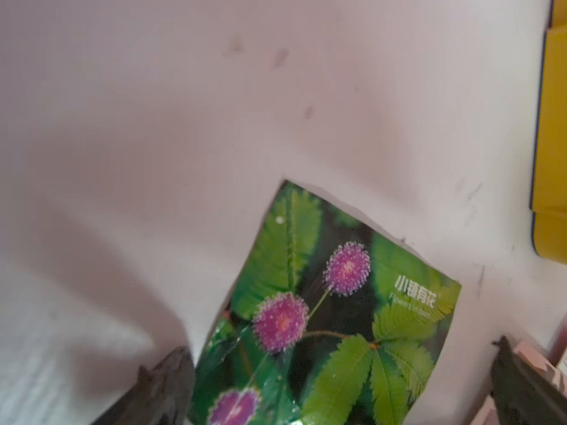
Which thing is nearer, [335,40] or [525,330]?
[335,40]

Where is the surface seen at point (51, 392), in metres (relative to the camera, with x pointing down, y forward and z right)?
(0.045, 0.099, -0.061)

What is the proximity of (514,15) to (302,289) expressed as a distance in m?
0.15

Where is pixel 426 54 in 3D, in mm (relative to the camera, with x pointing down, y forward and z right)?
(-59, 111, 57)

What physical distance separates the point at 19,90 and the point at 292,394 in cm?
11.7

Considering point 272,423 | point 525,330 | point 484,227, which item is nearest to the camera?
point 272,423

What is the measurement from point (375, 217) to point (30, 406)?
4.49 inches

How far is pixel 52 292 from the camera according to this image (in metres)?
0.09

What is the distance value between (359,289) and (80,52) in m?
0.11

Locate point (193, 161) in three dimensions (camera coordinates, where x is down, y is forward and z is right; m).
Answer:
(-0.014, 0.096, -0.025)

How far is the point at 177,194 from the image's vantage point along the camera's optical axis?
0.10m

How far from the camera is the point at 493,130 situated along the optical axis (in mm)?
130

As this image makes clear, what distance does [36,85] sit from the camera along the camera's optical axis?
8.3cm

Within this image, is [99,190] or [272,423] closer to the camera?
[99,190]

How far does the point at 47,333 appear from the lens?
0.10 meters

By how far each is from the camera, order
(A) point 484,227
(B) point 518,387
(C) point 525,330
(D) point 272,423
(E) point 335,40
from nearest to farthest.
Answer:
1. (B) point 518,387
2. (E) point 335,40
3. (D) point 272,423
4. (A) point 484,227
5. (C) point 525,330

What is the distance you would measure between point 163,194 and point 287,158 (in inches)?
1.51

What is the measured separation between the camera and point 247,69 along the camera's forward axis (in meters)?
0.10

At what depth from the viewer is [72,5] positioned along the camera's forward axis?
0.08m

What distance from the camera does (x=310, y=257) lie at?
0.371 ft

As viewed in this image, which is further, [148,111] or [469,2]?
[469,2]

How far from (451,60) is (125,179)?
125 millimetres

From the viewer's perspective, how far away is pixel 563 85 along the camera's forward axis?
4.88 inches
